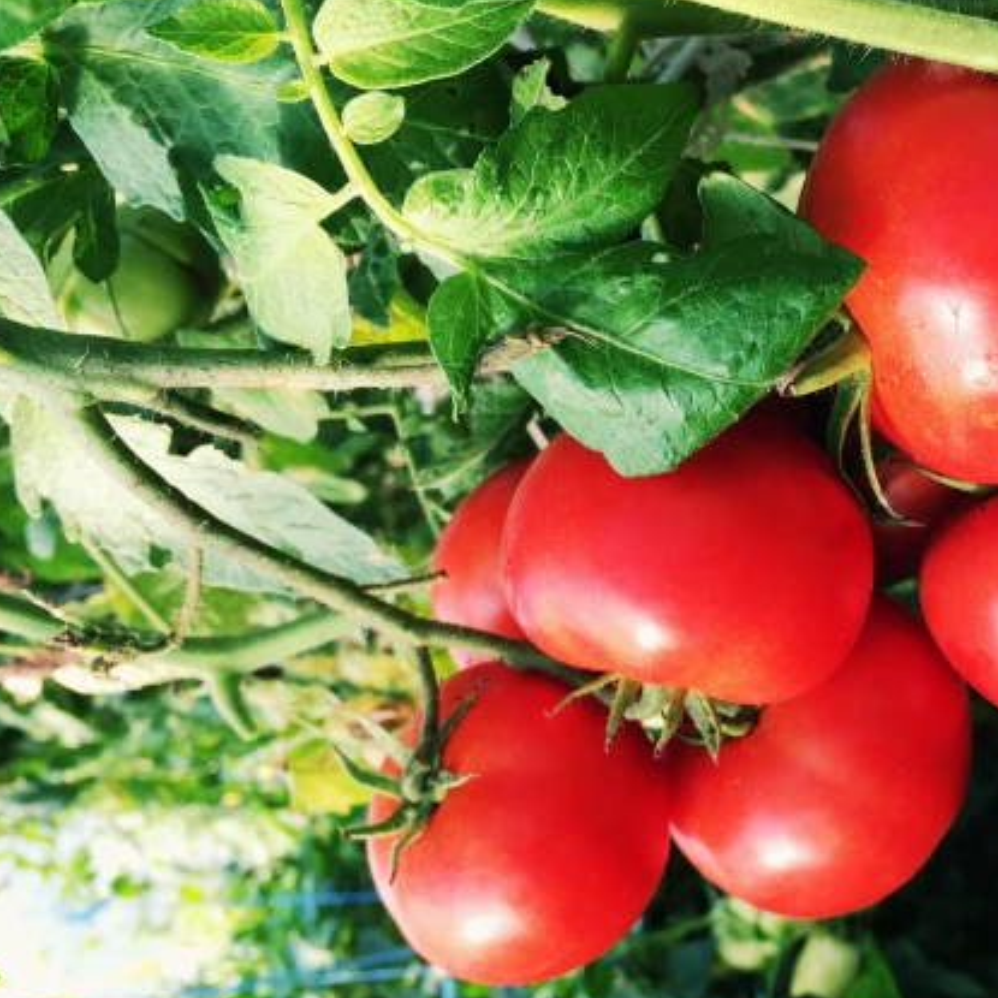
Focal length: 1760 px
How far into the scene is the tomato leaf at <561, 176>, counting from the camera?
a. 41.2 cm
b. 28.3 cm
b

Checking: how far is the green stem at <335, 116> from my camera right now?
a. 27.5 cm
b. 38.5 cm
a

